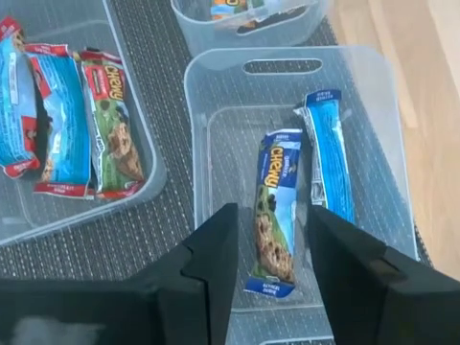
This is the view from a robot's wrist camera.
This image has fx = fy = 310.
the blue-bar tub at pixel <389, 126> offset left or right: 12 centimetres to the right
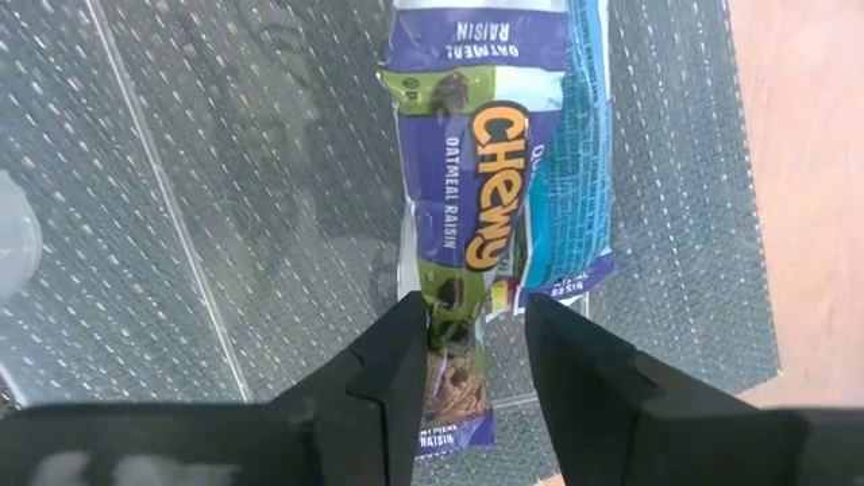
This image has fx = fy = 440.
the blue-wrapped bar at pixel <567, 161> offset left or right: 2 centimetres to the right
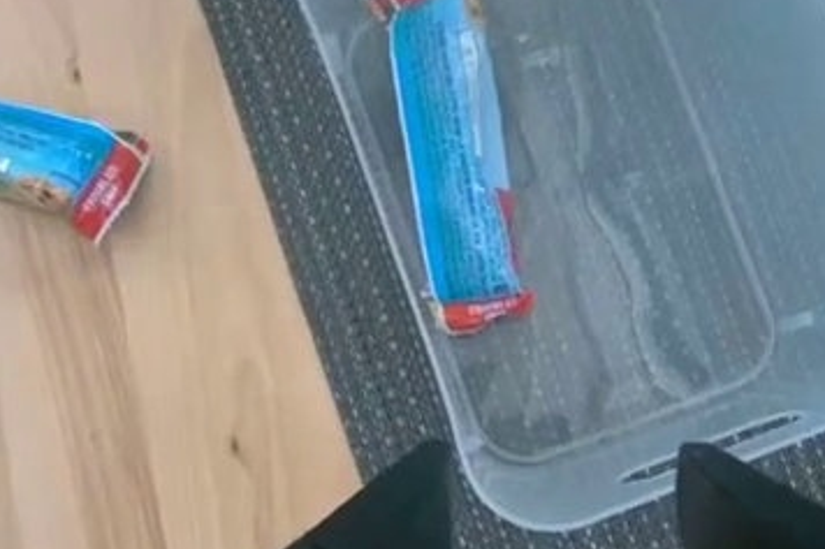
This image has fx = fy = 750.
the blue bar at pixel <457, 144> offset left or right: 2 centimetres to the left
